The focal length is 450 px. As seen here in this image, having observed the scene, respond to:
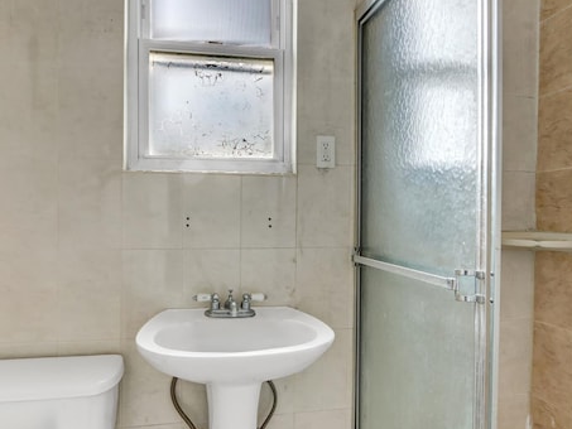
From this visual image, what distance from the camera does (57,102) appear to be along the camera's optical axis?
4.73 feet

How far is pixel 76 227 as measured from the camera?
4.78 ft

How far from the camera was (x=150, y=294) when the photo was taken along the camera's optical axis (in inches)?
59.4

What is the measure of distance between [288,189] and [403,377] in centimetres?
71

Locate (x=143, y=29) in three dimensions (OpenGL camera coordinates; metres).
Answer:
(-0.50, 0.65, -1.57)

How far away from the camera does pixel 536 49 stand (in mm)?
1792

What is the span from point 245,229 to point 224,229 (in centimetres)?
7

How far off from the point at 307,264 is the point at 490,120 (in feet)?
2.80

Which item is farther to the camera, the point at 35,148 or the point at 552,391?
the point at 552,391

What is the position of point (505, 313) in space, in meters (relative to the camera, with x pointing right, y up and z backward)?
(0.83, -0.38, -1.76)

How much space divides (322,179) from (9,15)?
1160mm

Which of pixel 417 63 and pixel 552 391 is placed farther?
pixel 552 391

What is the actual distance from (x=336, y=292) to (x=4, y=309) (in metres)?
1.11

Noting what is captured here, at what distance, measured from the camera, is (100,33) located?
1476mm

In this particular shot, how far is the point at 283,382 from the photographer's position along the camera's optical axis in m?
1.60

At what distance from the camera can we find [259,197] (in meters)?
1.59

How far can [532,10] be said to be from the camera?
5.88 feet

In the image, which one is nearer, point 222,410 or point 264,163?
point 222,410

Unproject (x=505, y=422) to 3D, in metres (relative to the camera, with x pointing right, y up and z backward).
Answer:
(0.84, -0.80, -1.78)

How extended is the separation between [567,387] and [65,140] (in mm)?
1902

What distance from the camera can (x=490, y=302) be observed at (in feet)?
3.06
